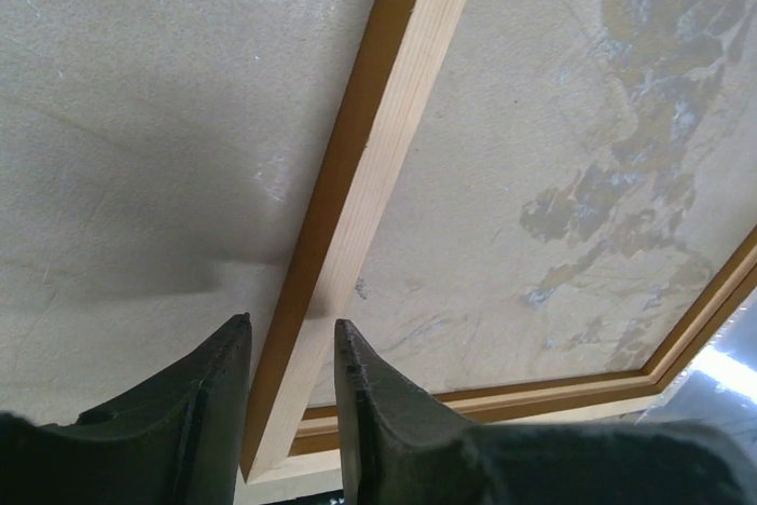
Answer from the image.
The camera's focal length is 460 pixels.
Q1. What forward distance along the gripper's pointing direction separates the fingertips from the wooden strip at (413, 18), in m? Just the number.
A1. 0.041

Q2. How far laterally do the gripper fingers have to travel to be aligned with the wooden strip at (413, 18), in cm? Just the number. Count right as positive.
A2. 3.2

